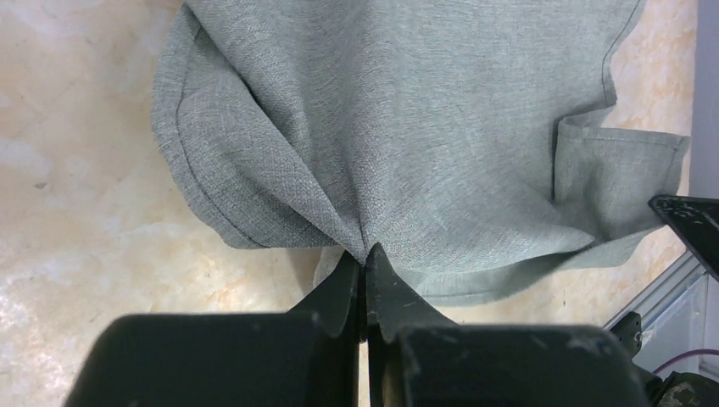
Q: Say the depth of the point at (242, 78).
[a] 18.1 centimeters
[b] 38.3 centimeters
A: a
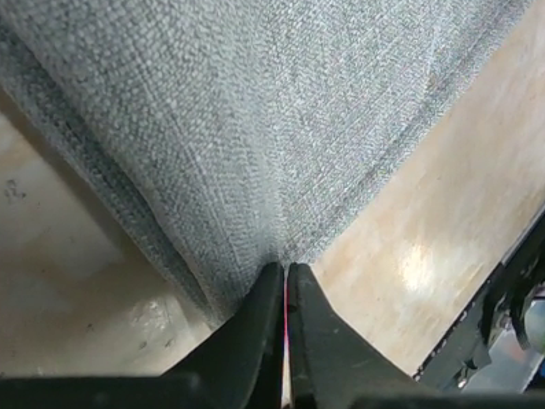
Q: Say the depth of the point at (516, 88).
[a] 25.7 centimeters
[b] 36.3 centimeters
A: a
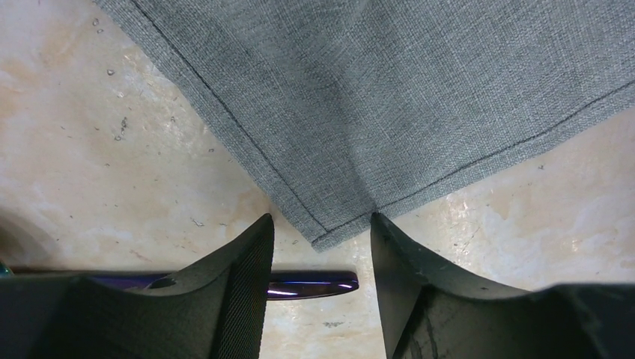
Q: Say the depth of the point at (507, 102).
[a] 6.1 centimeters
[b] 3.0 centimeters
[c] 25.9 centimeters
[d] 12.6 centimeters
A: d
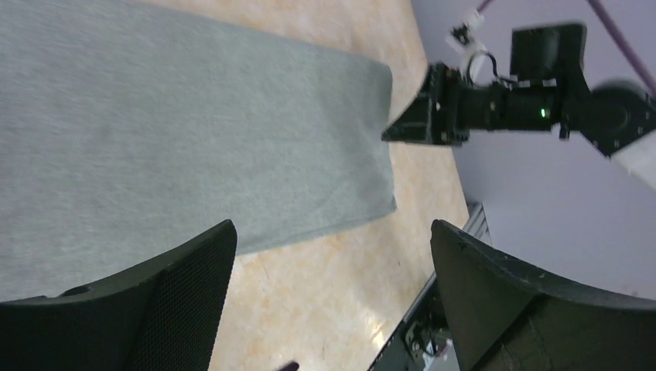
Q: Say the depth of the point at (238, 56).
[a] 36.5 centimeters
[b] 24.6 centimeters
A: a
